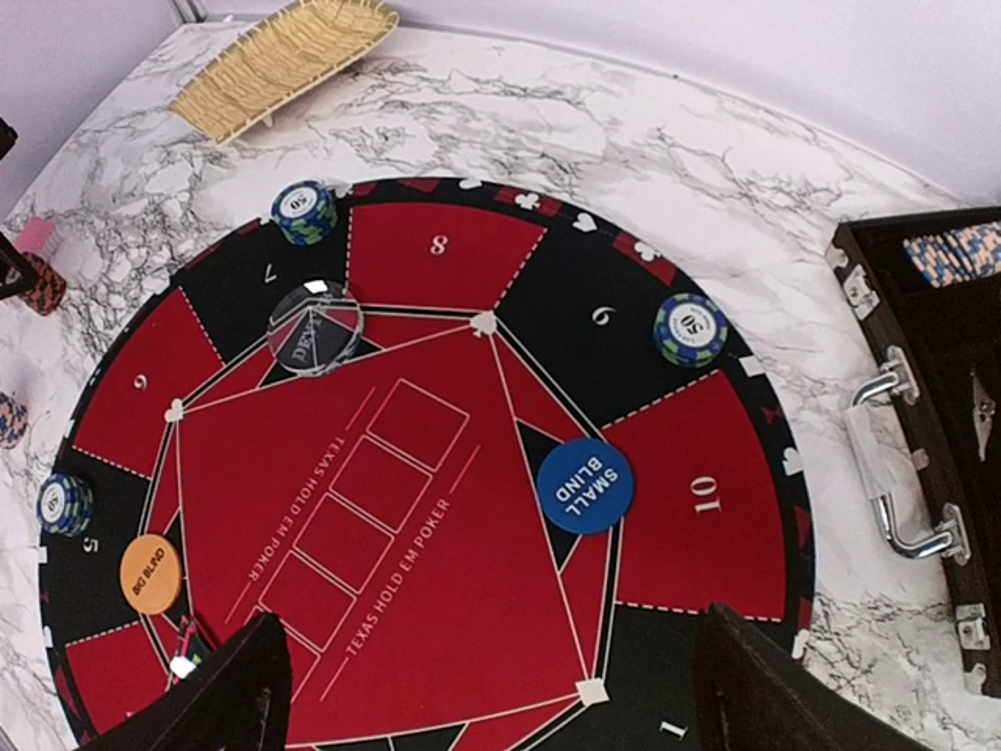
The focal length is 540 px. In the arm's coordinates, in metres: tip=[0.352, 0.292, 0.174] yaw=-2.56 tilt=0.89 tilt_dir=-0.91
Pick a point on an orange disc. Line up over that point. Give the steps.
Orange disc: at (150, 578)
Where the gripper would land: (525, 621)
Gap right in the image ≈ -0.216 m
Gap up in the image ≈ 0.010 m
Image right, in the arm's axes = (cos(yaw), sin(yaw)) = (cos(-2.56), sin(-2.56)) = (-0.836, -0.549)
Image up, in the arm's axes = (-sin(yaw), cos(yaw)) = (0.549, -0.836)
Move = gap right × image right + gap up × image up = -0.216 × (-0.836, -0.549) + 0.010 × (0.549, -0.836) = (0.186, 0.110) m
Goal = tip + move = (0.352, 0.292) + (0.186, 0.110) = (0.538, 0.402) m
Length of the move = √(0.186² + 0.110²) = 0.216 m
Already lined up (within 0.02 m)? 0.216 ≥ 0.02, so no
